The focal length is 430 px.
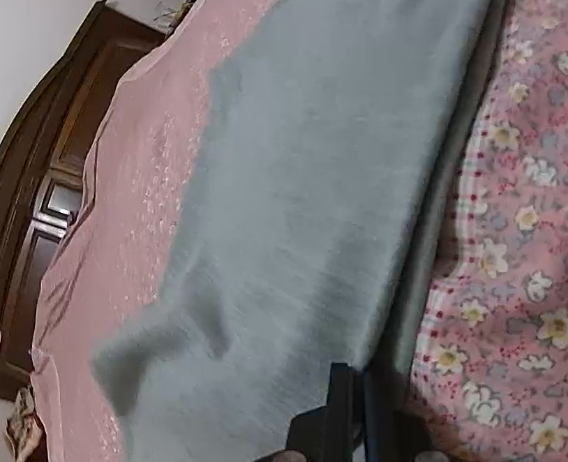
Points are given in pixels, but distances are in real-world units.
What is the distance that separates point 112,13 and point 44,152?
789 mm

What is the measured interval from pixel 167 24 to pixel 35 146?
0.91 metres

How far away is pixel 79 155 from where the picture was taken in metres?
1.78

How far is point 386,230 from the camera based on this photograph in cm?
11.8

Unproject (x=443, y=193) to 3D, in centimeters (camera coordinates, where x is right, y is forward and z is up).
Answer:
(4.3, 11.2, 1.1)

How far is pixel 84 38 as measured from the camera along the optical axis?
71.22 inches

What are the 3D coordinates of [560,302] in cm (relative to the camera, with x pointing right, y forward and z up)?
(5.9, 7.7, -1.5)

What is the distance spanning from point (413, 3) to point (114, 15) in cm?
223.5

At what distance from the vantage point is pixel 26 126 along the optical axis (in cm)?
168.4

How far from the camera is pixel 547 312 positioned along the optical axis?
0.08 meters

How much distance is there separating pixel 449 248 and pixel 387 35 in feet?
0.30

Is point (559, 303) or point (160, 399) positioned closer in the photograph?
point (559, 303)

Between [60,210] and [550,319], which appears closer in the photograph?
[550,319]

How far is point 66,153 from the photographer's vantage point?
5.779ft

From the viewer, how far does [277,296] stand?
0.15m

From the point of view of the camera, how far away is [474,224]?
0.10 meters

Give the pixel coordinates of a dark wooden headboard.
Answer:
(34, 210)

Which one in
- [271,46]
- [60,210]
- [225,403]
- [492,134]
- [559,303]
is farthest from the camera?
[60,210]

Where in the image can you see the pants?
(314, 152)
